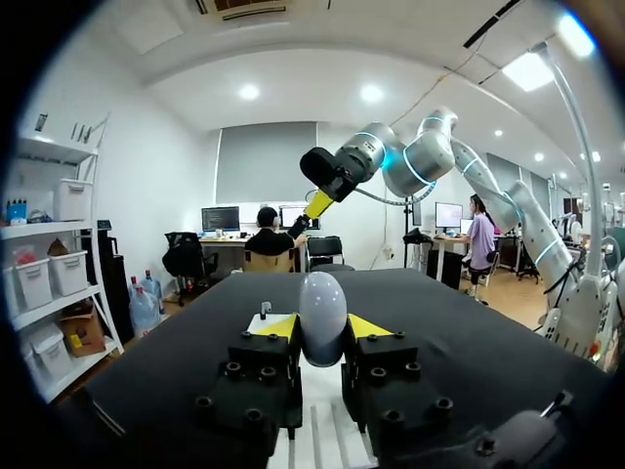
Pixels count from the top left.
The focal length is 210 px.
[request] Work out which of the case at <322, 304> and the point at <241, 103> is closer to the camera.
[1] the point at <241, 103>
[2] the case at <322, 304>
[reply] [2] the case at <322, 304>
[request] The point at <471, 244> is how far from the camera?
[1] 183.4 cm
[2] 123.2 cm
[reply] [1] 183.4 cm
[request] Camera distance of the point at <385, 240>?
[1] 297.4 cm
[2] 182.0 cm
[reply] [1] 297.4 cm
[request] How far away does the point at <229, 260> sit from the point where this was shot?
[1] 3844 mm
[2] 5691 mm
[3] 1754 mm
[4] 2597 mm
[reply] [4] 2597 mm
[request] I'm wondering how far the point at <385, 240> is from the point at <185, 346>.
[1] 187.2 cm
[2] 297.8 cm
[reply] [2] 297.8 cm
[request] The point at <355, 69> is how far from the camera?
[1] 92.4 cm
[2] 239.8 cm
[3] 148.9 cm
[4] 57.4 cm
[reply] [3] 148.9 cm
